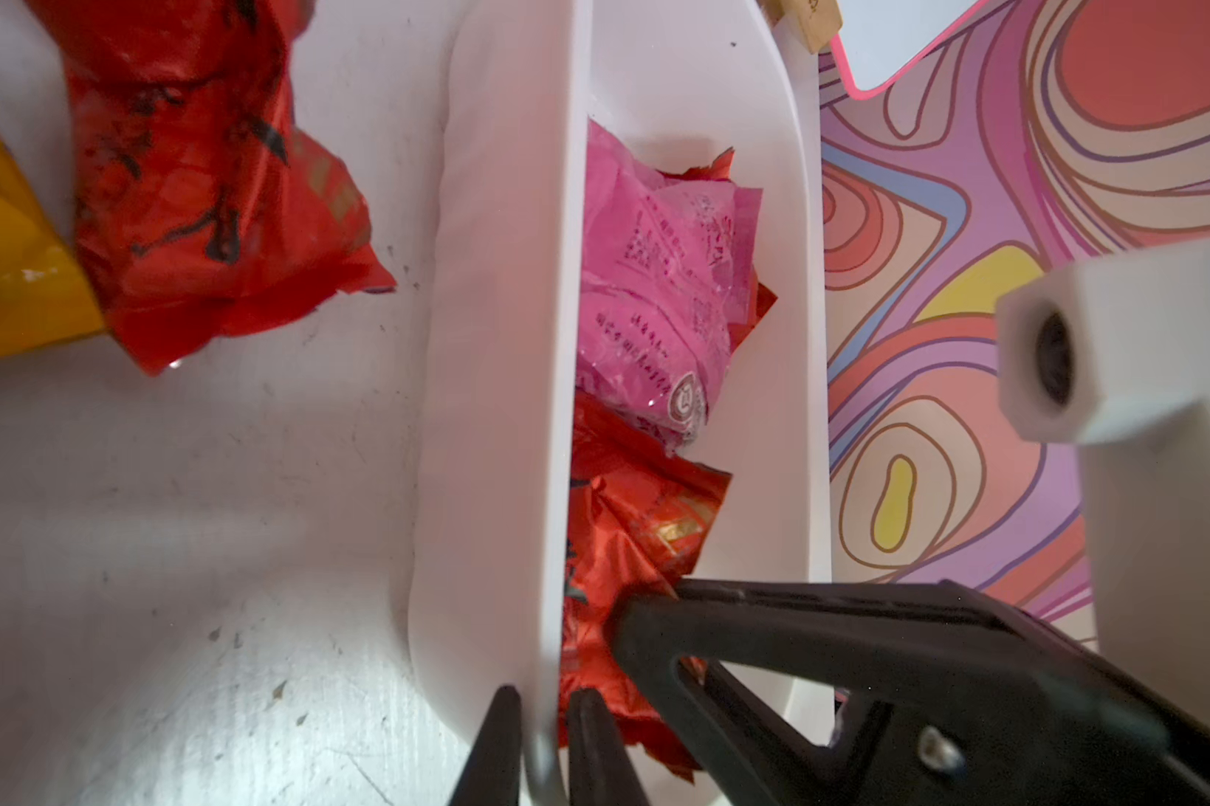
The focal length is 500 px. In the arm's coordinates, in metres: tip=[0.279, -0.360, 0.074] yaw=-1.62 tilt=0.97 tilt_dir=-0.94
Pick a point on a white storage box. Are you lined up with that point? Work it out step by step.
White storage box: at (672, 69)
Spot straight below the gripper: (544, 716)
Gap right in the image: about 0.094 m
Gap up in the image: about 0.190 m
Image right, in the arm's axes = (cos(yaw), sin(yaw)) = (cos(-1.62), sin(-1.62)) = (-0.049, -0.999)
Image up, in the arm's axes = (-sin(yaw), cos(yaw)) = (0.999, -0.049)
Move = gap right * image right + gap up * image up = 0.094 * (-0.049, -0.999) + 0.190 * (0.999, -0.049) = (0.185, -0.103) m
New position = tip + move = (0.279, -0.360) + (0.185, -0.103) = (0.464, -0.463) m
Length of the move = sqrt(0.185^2 + (-0.103)^2) = 0.212 m
Lined up (within 0.02 m)? 0.212 >= 0.02, so no
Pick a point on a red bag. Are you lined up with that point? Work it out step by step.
Red bag: at (224, 216)
Spot straight below the gripper: (544, 716)
Gap right in the image: about -0.050 m
Gap up in the image: about 0.083 m
Image right, in the arm's axes = (cos(yaw), sin(yaw)) = (cos(-1.62), sin(-1.62)) = (-0.049, -0.999)
Image up, in the arm's axes = (-sin(yaw), cos(yaw)) = (0.999, -0.049)
Move = gap right * image right + gap up * image up = -0.050 * (-0.049, -0.999) + 0.083 * (0.999, -0.049) = (0.085, 0.046) m
New position = tip + move = (0.279, -0.360) + (0.085, 0.046) = (0.364, -0.314) m
Length of the move = sqrt(0.085^2 + 0.046^2) = 0.097 m
Lined up (within 0.02 m)? 0.097 >= 0.02, so no
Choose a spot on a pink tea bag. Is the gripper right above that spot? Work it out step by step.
Pink tea bag: at (667, 235)
Spot straight below the gripper: (544, 716)
Gap right in the image: about 0.073 m
Gap up in the image: about 0.119 m
Image right, in the arm's axes = (cos(yaw), sin(yaw)) = (cos(-1.62), sin(-1.62)) = (-0.049, -0.999)
Image up, in the arm's axes = (-sin(yaw), cos(yaw)) = (0.999, -0.049)
Move = gap right * image right + gap up * image up = 0.073 * (-0.049, -0.999) + 0.119 * (0.999, -0.049) = (0.115, -0.079) m
New position = tip + move = (0.279, -0.360) + (0.115, -0.079) = (0.394, -0.439) m
Length of the move = sqrt(0.115^2 + (-0.079)^2) = 0.140 m
Lined up (within 0.02 m)? 0.140 >= 0.02, so no
